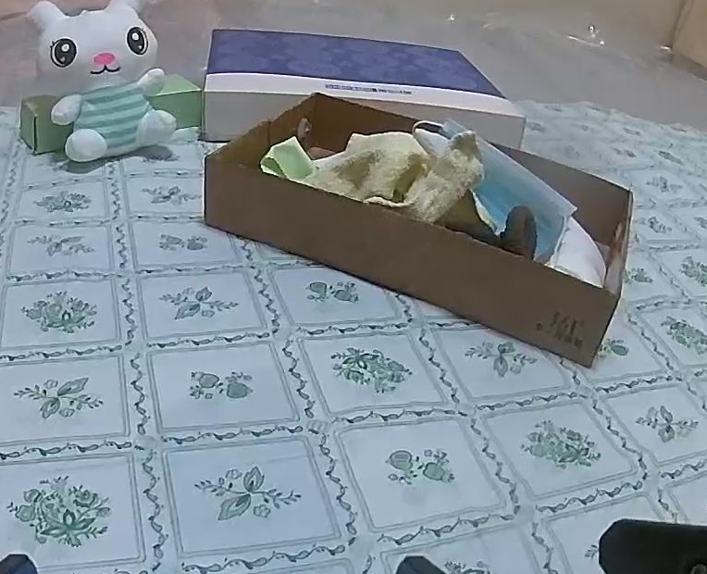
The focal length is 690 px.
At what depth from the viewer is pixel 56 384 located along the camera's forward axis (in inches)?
15.40

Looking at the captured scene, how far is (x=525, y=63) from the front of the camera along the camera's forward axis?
123.2 cm

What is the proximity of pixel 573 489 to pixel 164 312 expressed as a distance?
11.66 inches

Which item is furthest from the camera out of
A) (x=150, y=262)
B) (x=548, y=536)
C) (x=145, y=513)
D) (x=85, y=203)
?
(x=85, y=203)

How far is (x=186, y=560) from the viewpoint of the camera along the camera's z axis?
309 mm

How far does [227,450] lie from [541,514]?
18.5cm

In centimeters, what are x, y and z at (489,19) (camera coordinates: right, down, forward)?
(34.1, -63.9, 154.8)

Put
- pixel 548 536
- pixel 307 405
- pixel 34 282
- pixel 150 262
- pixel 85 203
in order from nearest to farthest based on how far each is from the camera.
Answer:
pixel 548 536, pixel 307 405, pixel 34 282, pixel 150 262, pixel 85 203

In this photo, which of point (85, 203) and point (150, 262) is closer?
point (150, 262)

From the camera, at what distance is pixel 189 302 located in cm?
48.1

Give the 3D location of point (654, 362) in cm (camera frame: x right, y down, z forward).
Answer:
(24.4, 5.1, 51.5)

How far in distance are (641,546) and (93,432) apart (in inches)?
11.83

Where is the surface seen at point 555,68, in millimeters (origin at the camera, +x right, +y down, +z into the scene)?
(400, -426, 1251)

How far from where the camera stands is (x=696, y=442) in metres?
0.441

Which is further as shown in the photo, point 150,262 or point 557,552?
point 150,262

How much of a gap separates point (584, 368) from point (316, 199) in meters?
0.238

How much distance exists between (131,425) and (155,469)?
37 millimetres

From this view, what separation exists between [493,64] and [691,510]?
0.948 meters

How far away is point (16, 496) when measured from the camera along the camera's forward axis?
1.041ft

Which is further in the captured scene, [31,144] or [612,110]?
[612,110]

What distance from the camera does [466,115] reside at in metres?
0.757

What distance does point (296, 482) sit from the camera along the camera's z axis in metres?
0.365

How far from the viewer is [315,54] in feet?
2.815
